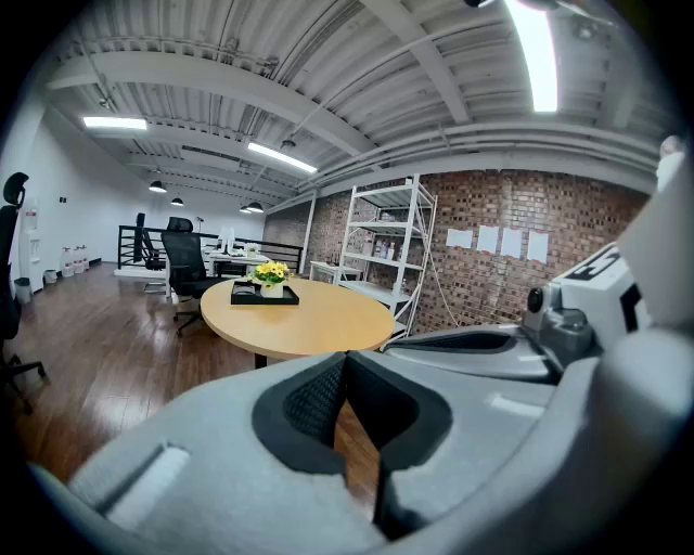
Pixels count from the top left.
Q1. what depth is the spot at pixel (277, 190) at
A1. Around 4.69 m.

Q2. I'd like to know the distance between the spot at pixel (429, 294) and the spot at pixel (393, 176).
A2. Around 1.97 m.

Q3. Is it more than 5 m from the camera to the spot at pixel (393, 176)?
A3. No.

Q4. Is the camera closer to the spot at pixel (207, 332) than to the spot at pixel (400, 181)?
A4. Yes.

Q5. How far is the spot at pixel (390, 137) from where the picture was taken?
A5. Around 2.08 m.

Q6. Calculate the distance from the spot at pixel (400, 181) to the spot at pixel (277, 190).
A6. Around 4.11 m.

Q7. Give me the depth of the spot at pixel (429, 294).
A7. Around 1.96 m.

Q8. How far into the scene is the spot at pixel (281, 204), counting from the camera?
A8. Around 5.12 m.

